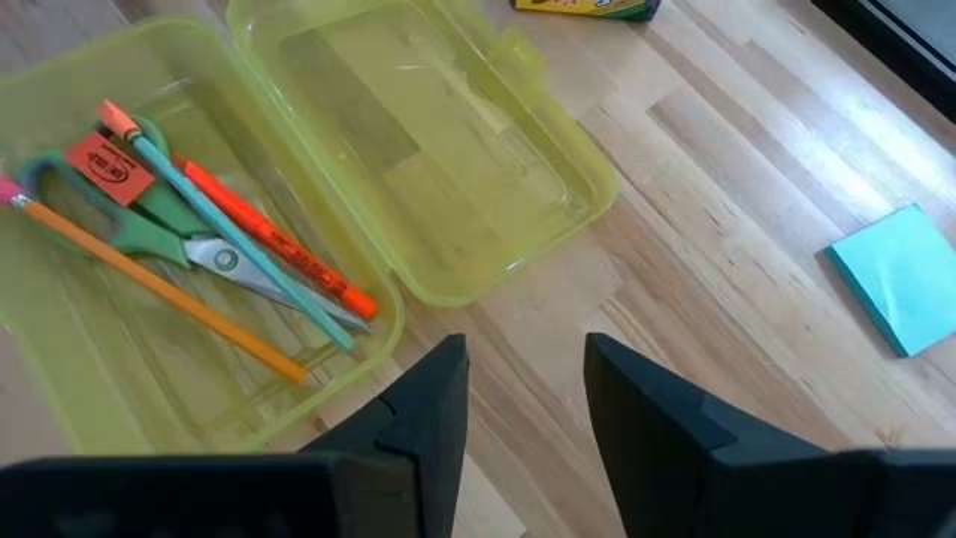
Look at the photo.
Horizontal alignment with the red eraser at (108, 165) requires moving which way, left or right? Left
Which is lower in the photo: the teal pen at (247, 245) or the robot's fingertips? The robot's fingertips
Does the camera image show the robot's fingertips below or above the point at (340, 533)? Above
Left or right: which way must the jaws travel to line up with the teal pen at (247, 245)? Left
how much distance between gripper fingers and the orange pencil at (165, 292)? 21.1 centimeters
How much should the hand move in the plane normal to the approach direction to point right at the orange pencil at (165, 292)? Left: 16.9 centimeters and down: 3.7 centimeters
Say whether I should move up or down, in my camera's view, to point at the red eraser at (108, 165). Up
